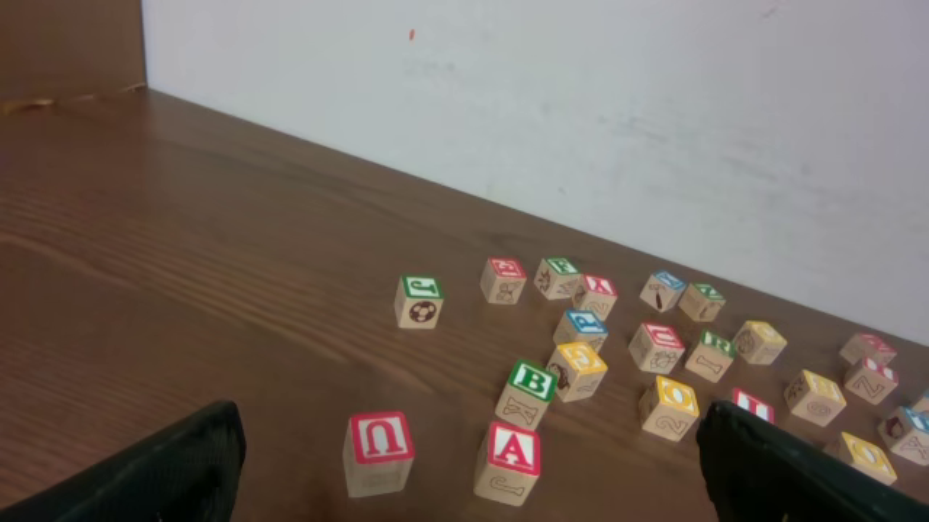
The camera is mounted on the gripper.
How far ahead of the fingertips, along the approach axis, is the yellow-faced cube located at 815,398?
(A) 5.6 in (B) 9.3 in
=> (B) 9.3 in
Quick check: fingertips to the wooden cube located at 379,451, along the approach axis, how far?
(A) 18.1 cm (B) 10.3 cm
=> (B) 10.3 cm
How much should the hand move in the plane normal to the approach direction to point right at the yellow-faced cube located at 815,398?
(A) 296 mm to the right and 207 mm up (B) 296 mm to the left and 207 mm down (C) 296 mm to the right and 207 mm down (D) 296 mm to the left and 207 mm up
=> (C) 296 mm to the right and 207 mm down
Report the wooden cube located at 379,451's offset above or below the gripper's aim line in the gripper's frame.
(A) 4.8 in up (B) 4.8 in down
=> (B) 4.8 in down
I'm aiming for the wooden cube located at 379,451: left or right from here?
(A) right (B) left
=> (B) left
